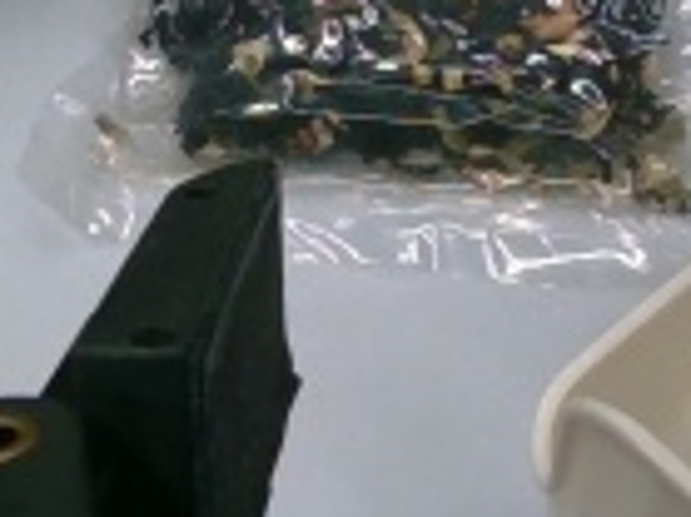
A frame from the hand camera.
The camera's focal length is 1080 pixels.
Query: depth from camera for the point at (7, 256)
Give it in inches.
Result: ~11.7 inches
Query: depth from camera for the point at (12, 191)
Give it in inches.
Result: ~12.3 inches
Query: depth from camera for the point at (608, 439)
Give it in inches.
Result: ~5.7 inches
Query: depth from camera for the point at (434, 494)
Give it in inches.
Result: ~9.4 inches
Query: depth from camera for the point at (251, 395)
Give it in inches.
Result: ~3.4 inches
Query: depth from camera for the point at (628, 231)
Give it in inches.
Result: ~10.8 inches
